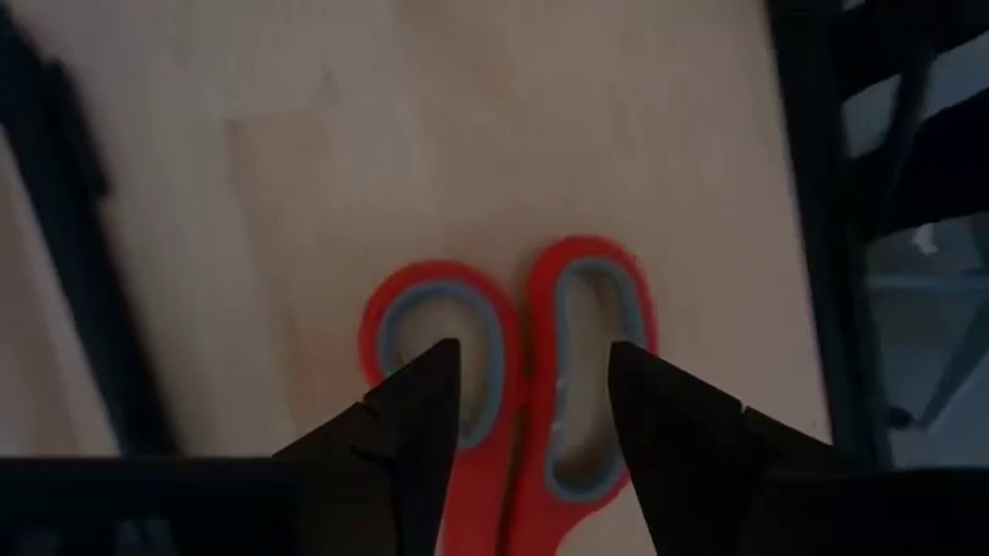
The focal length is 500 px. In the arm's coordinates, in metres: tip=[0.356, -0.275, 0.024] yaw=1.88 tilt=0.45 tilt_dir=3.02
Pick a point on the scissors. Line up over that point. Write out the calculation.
Scissors: pixel (547, 504)
Going straight down, the gripper lands at: (520, 360)
Error right in the image ≈ 0.008 m
Error up in the image ≈ -0.039 m
Image right, in the arm's axes = (cos(yaw), sin(yaw)) = (cos(1.88), sin(1.88)) = (-0.304, 0.953)
Image up, in the arm's axes = (-sin(yaw), cos(yaw)) = (-0.953, -0.304)
Move = error right × image right + error up × image up = 0.008 × (-0.304, 0.953) + (-0.039) × (-0.953, -0.304) = (0.035, 0.019) m
New position = tip + move = (0.356, -0.275) + (0.035, 0.019) = (0.391, -0.256) m
Distance to move = √(0.035² + 0.019²) = 0.040 m
Lined up before the move (within 0.02 m)? 0.040 ≥ 0.02, so no
